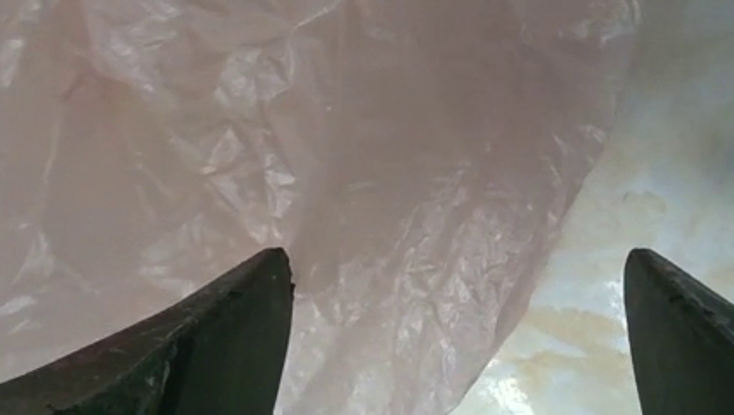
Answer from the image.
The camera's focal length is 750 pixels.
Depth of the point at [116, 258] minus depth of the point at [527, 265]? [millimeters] 44 millimeters, approximately.
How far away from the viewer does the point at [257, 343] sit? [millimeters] That's 126 millimeters.
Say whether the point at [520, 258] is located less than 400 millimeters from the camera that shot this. Yes.
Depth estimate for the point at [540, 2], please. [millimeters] 141 millimeters.
